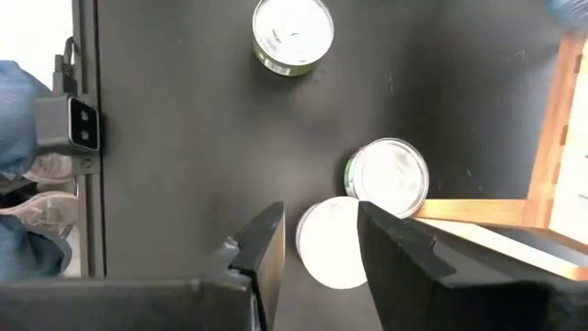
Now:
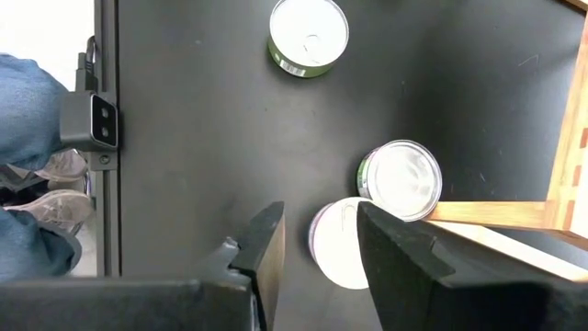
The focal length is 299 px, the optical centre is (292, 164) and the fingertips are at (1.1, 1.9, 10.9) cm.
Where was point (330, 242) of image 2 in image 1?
[316, 242]
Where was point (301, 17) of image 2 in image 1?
[285, 15]
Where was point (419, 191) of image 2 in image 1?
[406, 189]
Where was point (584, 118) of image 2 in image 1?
[564, 114]
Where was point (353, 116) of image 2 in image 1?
[340, 114]
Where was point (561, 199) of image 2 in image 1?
[542, 197]
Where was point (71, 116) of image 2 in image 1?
[48, 120]
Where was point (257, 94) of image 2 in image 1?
[242, 94]
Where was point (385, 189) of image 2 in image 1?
[372, 188]
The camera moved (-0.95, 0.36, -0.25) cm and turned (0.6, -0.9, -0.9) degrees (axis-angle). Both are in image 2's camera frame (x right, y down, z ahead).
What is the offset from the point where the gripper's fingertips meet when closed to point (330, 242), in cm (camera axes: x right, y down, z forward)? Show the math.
Same point in image 1: (316, 242)
Lens distortion: small
Corrected for the turn = (316, 242) rotated by (-0.6, 0.9, 0.9) degrees = (320, 246)
Parallax in x = 320 - 330 = -10 px
Pixels from centre = 320 - 292 = 28 px
Depth = (focal length * move right - pixels from centre * move ahead) / parallax = (299 * (-0.95) - 28 * (-0.25)) / (-10) = (-284.05 - (-7)) / (-10) = -277.05 / (-10) = 27.7 cm
Right of the camera = (x - centre x) * depth / focal length = (330 - 292) * 27.7 / 299 = 3.5 cm
Down from the camera = (y - centre y) * depth / focal length = (242 - 164) * 27.7 / 299 = 7.2 cm
Offset = (right, down, depth) - fingertips = (3.5, 7.2, 27.7) - (1.1, 1.9, 10.9) = (2.4, 5.3, 16.8) cm
Between the fingers? no
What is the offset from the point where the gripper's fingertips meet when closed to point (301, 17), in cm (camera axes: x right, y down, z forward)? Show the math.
Same point in image 1: (285, 15)
Lens distortion: small
Corrected for the turn = (285, 15) rotated by (-0.6, 0.9, 0.9) degrees = (292, 19)
Parallax in x = 292 - 301 = -9 px, too small to triangulate
Estimated depth: about 31.2 cm
Right of the camera: about 1.0 cm
Down from the camera: about -15.5 cm
Offset = (right, down, depth) - fingertips = (1.0, -15.5, 31.2) - (1.1, 1.9, 10.9) = (-0.1, -17.4, 20.3) cm
Between the fingers? no
